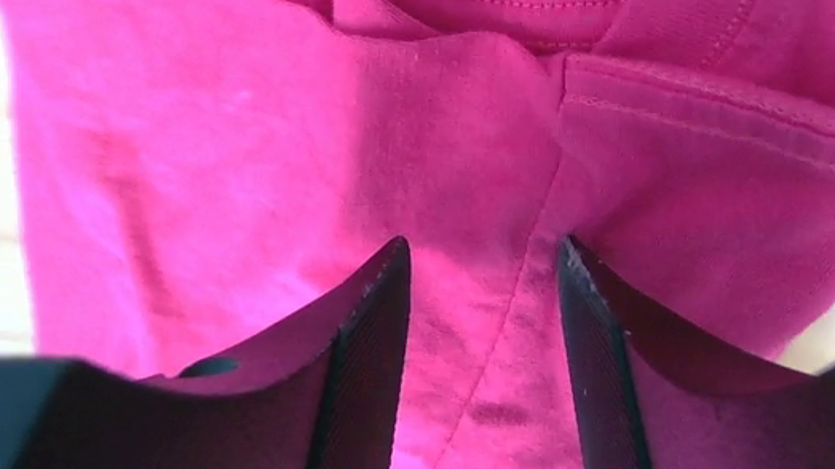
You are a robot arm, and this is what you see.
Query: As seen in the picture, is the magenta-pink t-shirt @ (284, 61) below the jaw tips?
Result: no
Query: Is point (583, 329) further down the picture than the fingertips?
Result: yes
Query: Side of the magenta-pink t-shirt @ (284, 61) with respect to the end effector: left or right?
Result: left
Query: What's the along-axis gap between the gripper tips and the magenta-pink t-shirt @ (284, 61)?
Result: 4 cm
